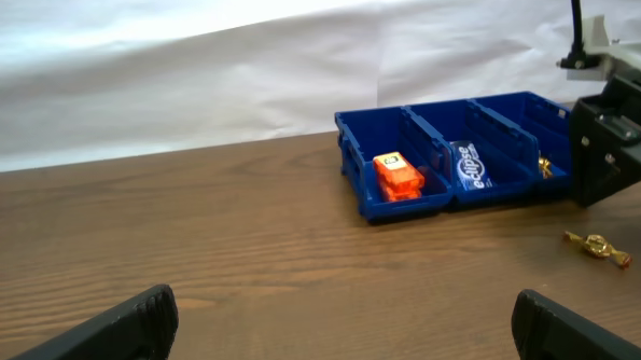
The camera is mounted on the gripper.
Give the depth of the loose gold candy relative to the camera.
A: 16.8 centimeters
B: 33.4 centimeters
C: 47.2 centimeters
D: 23.7 centimeters
Answer:
B
teleop check: sideways distance from claw to the loose gold candy?
A: left 23.7 centimeters
B: right 23.7 centimeters
Answer:
B
